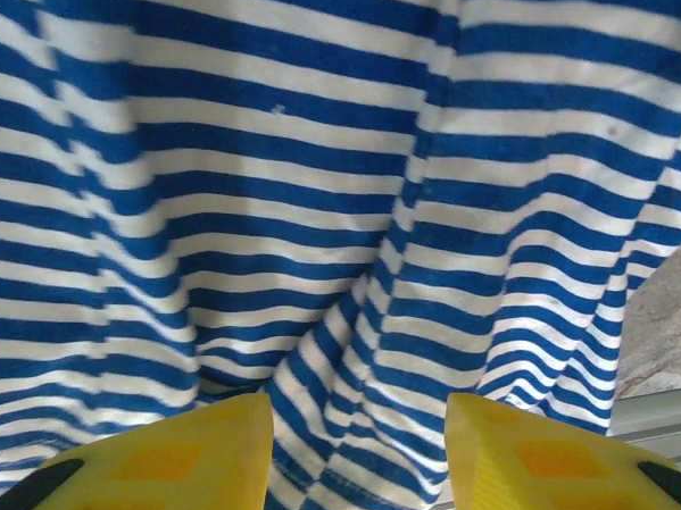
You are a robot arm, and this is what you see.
pixel (315, 299) depth = 11.3 cm
nearest to cam (pixel (615, 357)|pixel (210, 157)) = pixel (210, 157)
point-to-point distance pixel (615, 357)–pixel (104, 23) = 14.5 cm
line length pixel (474, 290) to pixel (315, 299) = 3.9 cm
distance from camera to pixel (104, 23) = 6.7 cm
pixel (474, 290) depth = 9.5 cm
